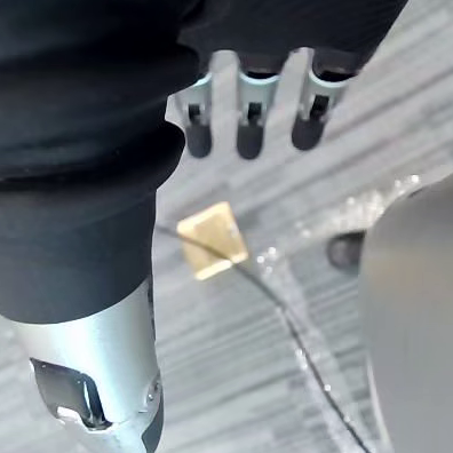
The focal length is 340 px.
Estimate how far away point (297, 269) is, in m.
0.65
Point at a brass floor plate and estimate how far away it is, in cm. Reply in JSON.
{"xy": [214, 228], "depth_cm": 69.7}
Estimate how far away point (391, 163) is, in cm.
62.0
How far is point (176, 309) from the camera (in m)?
0.71
